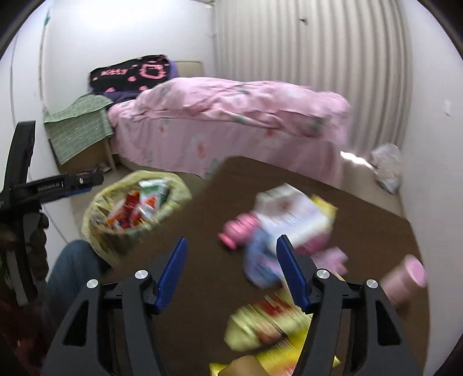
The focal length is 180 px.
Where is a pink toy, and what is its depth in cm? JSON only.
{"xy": [240, 228], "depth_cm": 24.3}
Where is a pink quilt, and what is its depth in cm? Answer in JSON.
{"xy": [232, 116], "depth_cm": 54.7}
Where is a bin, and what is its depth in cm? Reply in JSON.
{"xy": [98, 208], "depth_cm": 32.9}
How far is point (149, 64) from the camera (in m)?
1.502
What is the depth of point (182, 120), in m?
0.703
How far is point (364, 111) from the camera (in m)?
1.447
